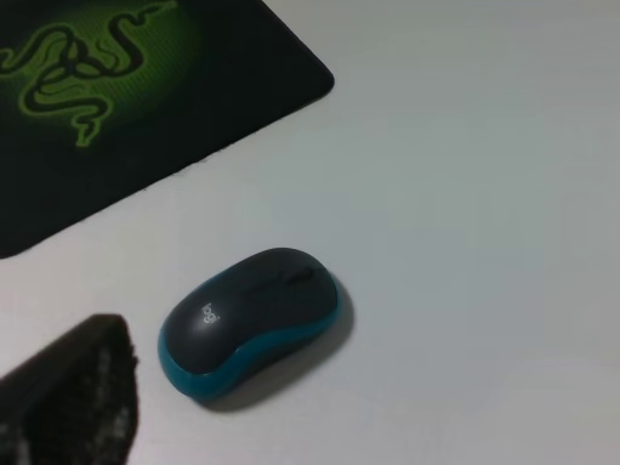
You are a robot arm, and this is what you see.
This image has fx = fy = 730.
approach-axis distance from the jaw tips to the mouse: 226 mm
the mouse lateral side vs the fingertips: left
